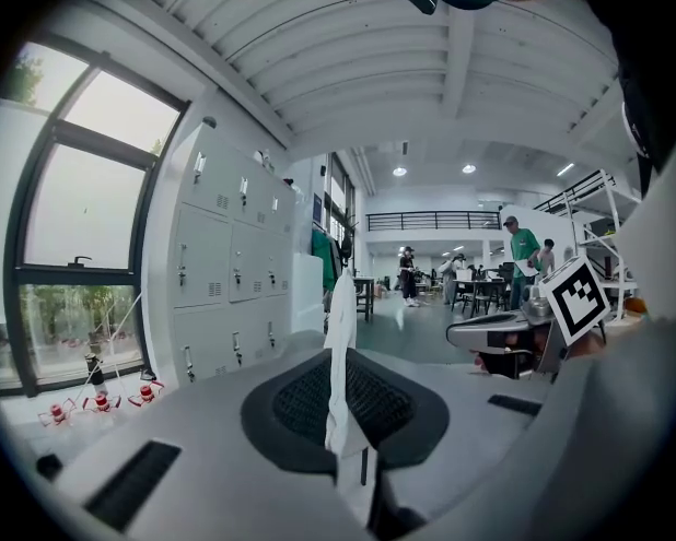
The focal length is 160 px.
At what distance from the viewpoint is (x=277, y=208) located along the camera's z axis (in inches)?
45.57

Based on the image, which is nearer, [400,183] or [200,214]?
[200,214]

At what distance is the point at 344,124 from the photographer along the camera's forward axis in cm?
159.6

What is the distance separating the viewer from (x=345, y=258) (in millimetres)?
2215

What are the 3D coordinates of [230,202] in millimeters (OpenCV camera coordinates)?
(-591, -370, 777)

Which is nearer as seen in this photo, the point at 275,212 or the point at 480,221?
the point at 275,212

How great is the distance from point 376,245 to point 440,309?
3.512m

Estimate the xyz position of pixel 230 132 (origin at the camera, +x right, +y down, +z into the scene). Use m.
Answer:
(-0.970, -1.236, 1.064)

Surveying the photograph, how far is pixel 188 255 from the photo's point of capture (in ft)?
1.919

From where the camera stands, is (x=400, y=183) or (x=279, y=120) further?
(x=400, y=183)

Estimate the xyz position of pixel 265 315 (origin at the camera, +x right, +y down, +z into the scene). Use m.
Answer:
(-0.498, 0.309, 1.064)

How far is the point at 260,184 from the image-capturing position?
97.9 cm

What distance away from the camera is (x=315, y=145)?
5.735 feet

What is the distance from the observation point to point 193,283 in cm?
60.6

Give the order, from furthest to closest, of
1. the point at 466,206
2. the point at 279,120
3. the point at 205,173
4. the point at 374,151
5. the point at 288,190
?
the point at 466,206
the point at 374,151
the point at 279,120
the point at 288,190
the point at 205,173

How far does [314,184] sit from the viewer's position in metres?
2.655

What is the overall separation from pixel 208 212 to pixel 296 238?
890 mm

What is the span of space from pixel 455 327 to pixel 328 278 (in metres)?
2.092

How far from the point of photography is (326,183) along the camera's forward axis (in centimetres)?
387.0

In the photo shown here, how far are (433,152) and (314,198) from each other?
508.7cm

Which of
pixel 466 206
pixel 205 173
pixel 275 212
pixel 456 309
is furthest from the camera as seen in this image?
pixel 466 206

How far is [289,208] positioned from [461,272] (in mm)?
3693

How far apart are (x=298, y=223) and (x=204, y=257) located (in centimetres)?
100.4
